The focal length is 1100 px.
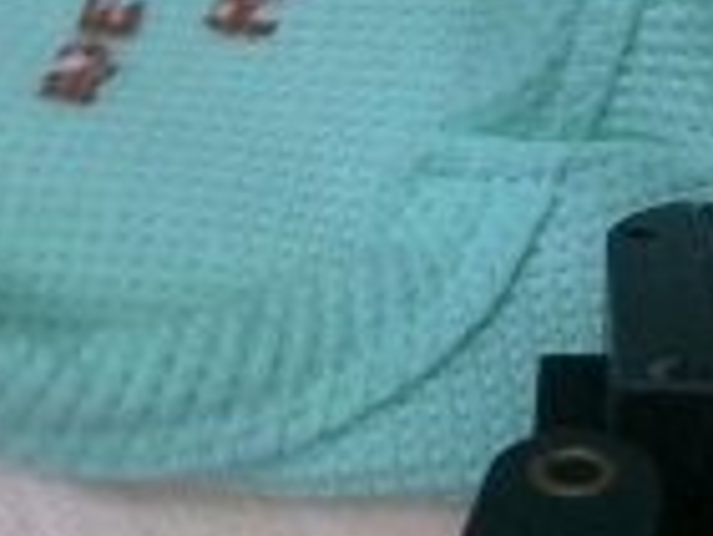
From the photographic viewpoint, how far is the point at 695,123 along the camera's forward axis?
0.318 ft

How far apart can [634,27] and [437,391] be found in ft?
0.12

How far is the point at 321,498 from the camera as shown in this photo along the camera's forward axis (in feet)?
0.31

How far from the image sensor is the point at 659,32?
9.6 cm

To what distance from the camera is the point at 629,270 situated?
0.09 m

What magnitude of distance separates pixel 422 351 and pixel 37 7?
2.48 inches

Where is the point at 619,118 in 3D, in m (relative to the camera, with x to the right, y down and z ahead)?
(0.024, -0.014, 0.100)

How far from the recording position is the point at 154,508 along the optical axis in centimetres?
12.0

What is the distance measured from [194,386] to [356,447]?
0.01 metres

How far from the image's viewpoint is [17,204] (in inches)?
4.50

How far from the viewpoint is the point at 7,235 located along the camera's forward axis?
0.11 m

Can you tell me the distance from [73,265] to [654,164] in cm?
5.5

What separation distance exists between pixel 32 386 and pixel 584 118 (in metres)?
0.06

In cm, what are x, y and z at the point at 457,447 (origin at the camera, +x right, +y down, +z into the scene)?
(0.9, 1.5, 9.3)

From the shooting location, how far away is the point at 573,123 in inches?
3.97

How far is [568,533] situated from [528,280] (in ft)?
0.12

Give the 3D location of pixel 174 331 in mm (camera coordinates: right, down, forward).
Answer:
(-15, 5, 102)

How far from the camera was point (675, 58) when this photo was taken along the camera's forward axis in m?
0.10
